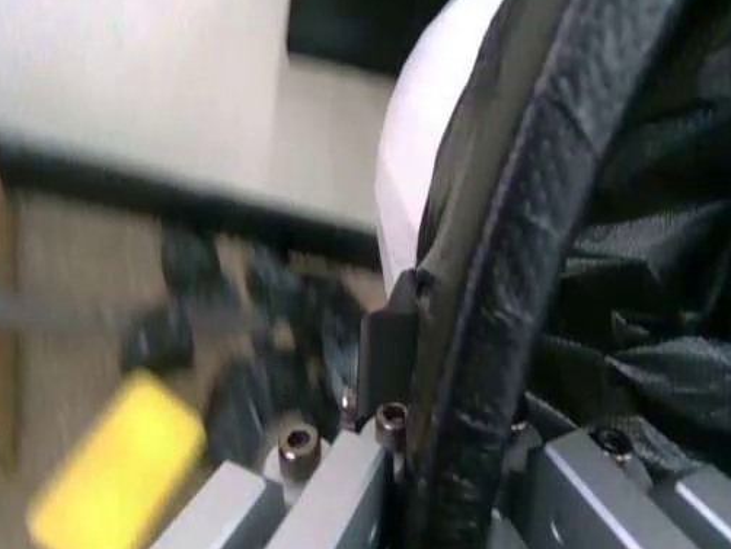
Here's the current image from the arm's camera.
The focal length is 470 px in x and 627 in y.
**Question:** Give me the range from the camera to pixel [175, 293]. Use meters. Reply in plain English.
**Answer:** Pixel [175, 293] lies at roughly 0.462 m from the camera.

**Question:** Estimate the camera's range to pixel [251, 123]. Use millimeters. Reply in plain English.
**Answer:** The z-distance from the camera to pixel [251, 123] is 422 mm.

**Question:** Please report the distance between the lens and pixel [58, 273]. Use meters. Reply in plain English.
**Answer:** In this image, the depth of pixel [58, 273] is roughly 0.435 m.

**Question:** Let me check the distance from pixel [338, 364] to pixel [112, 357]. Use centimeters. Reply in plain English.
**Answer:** The actual distance between pixel [338, 364] and pixel [112, 357] is close to 20.5 cm.

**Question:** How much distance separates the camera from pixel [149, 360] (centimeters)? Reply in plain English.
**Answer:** The camera sees pixel [149, 360] at a depth of 39.9 cm.

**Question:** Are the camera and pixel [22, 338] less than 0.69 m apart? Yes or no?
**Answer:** Yes.

